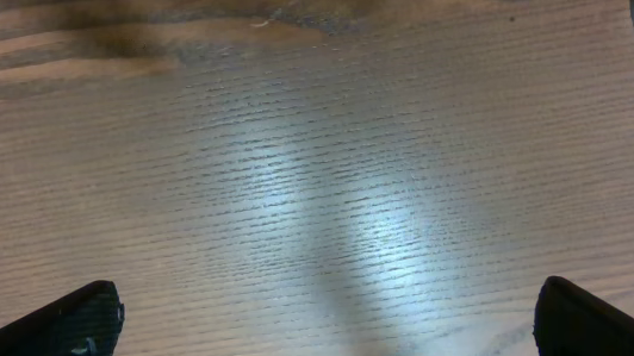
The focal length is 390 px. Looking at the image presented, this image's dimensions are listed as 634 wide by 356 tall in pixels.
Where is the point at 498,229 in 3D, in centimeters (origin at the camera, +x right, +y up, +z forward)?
(9.7, -2.7, 21.2)

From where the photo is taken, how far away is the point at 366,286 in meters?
0.22

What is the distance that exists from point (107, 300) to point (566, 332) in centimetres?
9.3

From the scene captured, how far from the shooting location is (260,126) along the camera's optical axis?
0.17 m

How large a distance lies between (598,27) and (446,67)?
0.07 m

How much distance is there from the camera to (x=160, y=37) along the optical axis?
0.492ft

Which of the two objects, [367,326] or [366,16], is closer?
[366,16]

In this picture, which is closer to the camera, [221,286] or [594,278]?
[221,286]

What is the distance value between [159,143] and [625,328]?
0.537ft

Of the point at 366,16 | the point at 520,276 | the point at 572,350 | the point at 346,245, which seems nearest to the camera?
the point at 572,350

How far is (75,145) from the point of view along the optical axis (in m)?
0.16

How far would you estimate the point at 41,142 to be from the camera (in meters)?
0.16

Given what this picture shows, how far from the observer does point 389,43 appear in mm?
162

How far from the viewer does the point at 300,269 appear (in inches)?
8.17

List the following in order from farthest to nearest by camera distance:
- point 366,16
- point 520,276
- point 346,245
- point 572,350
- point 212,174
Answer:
point 520,276 > point 346,245 > point 212,174 > point 366,16 > point 572,350

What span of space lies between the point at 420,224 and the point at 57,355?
0.555 ft

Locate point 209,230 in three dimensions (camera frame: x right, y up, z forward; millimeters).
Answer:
(-53, -26, 190)

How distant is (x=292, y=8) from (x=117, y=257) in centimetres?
14.6

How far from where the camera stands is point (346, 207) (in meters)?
0.19

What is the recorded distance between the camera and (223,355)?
8.95 inches

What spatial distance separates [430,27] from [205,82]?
3.83 inches

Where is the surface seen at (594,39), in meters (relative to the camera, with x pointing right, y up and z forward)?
(0.123, 0.061, 0.173)

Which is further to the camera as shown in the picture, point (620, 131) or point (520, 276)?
point (520, 276)
